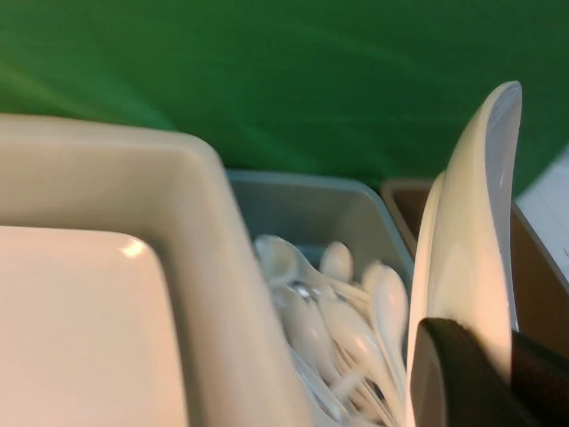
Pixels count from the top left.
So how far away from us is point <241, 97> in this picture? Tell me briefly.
Measured from the camera, point <241, 97> is 0.457 m away.
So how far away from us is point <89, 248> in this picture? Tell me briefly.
Measured from the camera, point <89, 248> is 0.443 m away.
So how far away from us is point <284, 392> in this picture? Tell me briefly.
Measured from the camera, point <284, 392> is 0.362 m away.
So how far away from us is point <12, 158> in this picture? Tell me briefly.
Measured from the camera, point <12, 158> is 0.386 m away.
